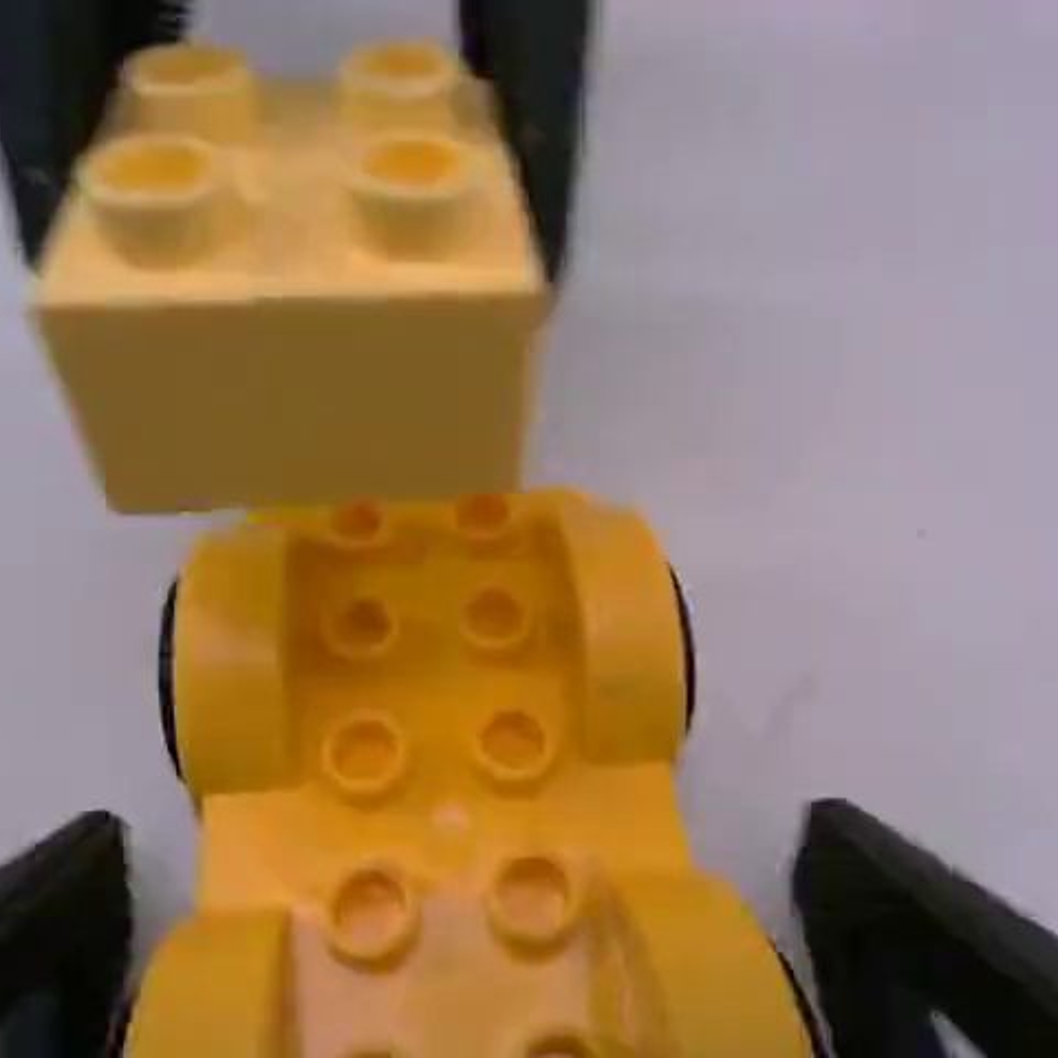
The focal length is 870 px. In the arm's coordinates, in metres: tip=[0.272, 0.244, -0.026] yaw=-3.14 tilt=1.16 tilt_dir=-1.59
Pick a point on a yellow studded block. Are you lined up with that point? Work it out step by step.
Yellow studded block: pixel (294, 292)
Going straight down, the gripper lands at: (467, 856)
Error right in the picture: about -0.013 m
Error up in the picture: about 0.011 m
Picture right, in the arm's axes = (cos(yaw), sin(yaw)) = (cos(-3.14), sin(-3.14)) = (-1.000, -0.002)
Picture up, in the arm's axes = (-sin(yaw), cos(yaw)) = (0.002, -1.000)
Move = error right * picture right + error up * picture up = -0.013 * (-1.000, -0.002) + 0.011 * (0.002, -1.000) = (0.013, -0.011) m
Goal = tip + move = (0.272, 0.244) + (0.013, -0.011) = (0.285, 0.233) m
Distance to move = sqrt(0.013^2 + (-0.011)^2) = 0.017 m
Lined up (within 0.02 m)? 0.017 < 0.02, so yes
